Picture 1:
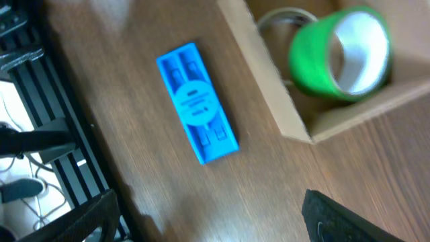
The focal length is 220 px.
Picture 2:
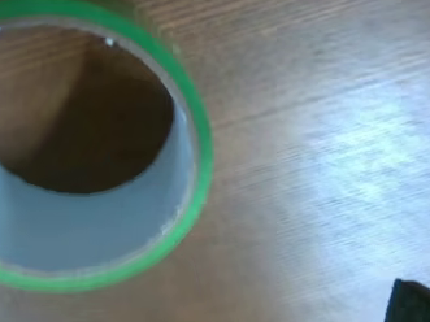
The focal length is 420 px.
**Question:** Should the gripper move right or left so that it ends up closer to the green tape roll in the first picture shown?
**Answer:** right

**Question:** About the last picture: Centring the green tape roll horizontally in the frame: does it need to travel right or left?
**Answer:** right

